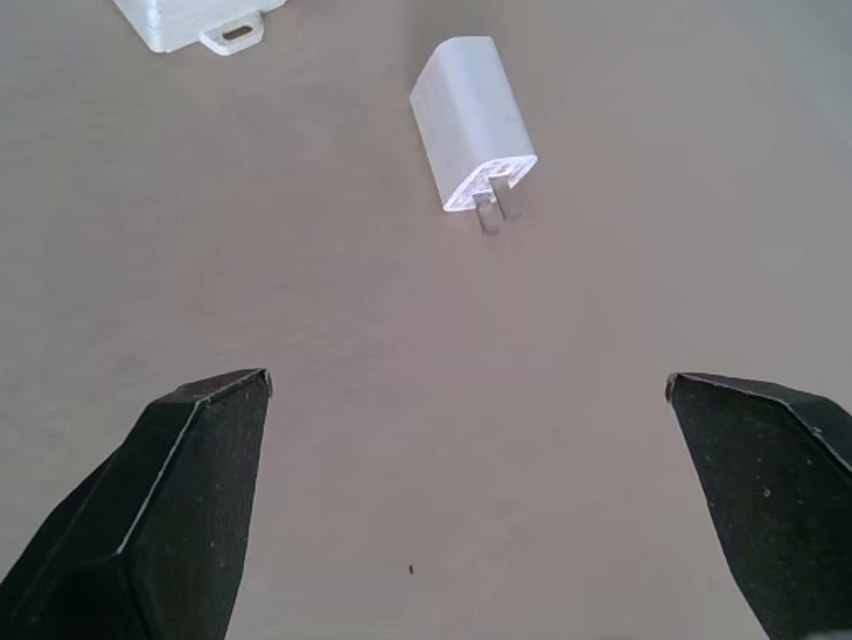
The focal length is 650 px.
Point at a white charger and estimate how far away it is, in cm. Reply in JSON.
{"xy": [468, 119], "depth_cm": 22.2}
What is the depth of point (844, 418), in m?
0.07
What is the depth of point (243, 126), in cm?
23.3
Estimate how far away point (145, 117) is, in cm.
22.0
